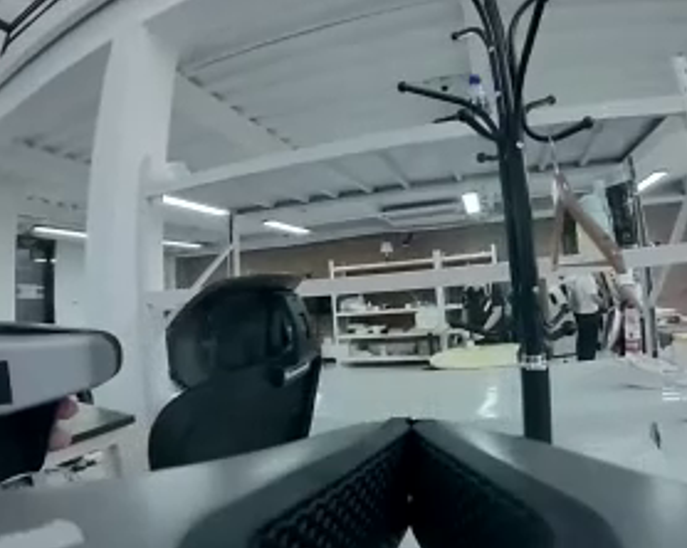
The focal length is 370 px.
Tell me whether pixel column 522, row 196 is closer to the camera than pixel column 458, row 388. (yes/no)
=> Yes.
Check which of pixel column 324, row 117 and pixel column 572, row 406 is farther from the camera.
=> Pixel column 324, row 117.
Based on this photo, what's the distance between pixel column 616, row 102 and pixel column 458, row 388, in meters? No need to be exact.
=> 1.1 meters.
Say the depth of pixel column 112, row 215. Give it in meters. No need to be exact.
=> 1.4 meters.
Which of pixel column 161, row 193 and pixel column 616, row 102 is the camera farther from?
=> Pixel column 161, row 193.
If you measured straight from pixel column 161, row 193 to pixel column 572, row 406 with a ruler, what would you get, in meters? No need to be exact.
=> 1.6 meters.
